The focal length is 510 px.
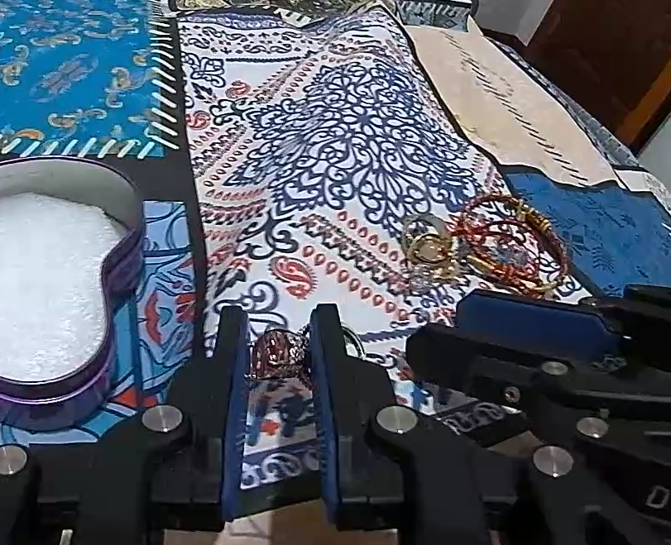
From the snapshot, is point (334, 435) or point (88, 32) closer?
point (334, 435)

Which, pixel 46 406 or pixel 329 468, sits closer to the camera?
pixel 329 468

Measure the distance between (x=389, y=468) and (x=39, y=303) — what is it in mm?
129

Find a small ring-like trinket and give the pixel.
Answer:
[275,354]

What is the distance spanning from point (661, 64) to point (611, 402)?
1890 millimetres

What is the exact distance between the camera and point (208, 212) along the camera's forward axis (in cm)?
22.5

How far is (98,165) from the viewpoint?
7.11 inches

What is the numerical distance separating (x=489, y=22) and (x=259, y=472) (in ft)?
7.705

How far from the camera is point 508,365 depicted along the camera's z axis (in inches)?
4.97

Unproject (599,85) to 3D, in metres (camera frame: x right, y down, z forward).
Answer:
(1.070, -0.691, 1.727)

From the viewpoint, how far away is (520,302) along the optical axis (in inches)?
6.49

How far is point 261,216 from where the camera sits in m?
0.195

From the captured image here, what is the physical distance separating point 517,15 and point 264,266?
2378mm

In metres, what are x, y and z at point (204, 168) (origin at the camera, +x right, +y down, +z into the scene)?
(-0.065, -0.051, 0.244)

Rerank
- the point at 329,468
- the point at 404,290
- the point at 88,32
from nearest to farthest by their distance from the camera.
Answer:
the point at 329,468 → the point at 404,290 → the point at 88,32

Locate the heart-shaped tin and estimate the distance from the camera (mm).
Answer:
(16,274), 151 mm

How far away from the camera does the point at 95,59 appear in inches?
9.84

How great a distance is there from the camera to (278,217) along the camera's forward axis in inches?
7.58

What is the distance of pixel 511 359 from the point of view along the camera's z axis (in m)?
0.131

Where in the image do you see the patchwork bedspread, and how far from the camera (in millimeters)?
(331, 125), 232 millimeters
